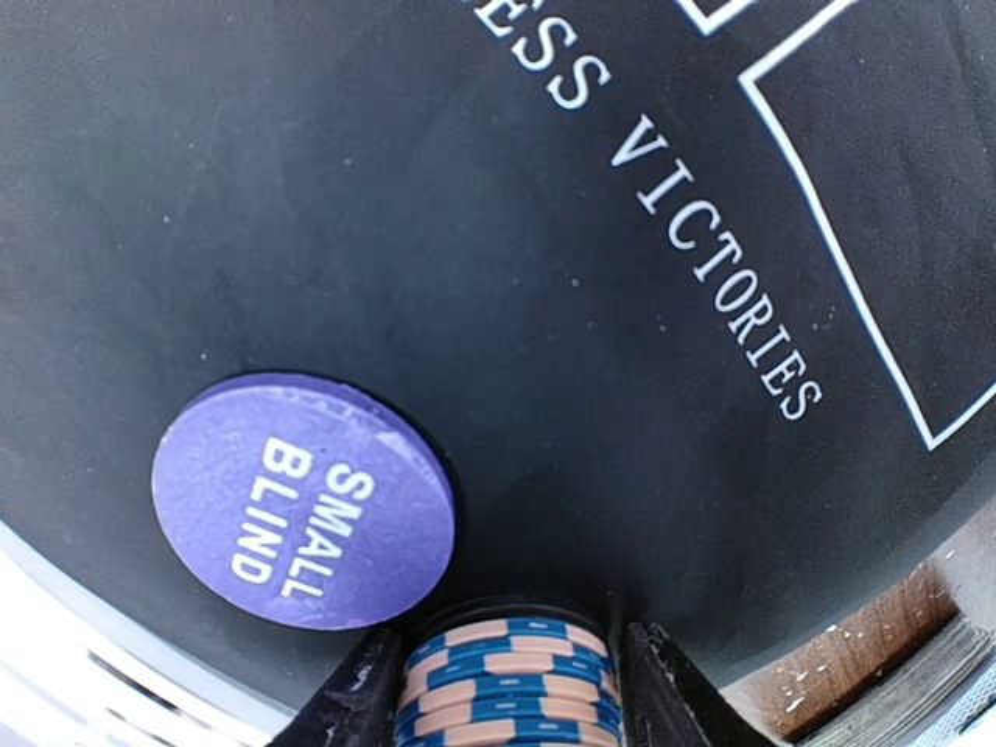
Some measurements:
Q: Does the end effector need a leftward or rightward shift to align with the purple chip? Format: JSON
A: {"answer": "left"}
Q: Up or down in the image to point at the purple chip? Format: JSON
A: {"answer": "up"}
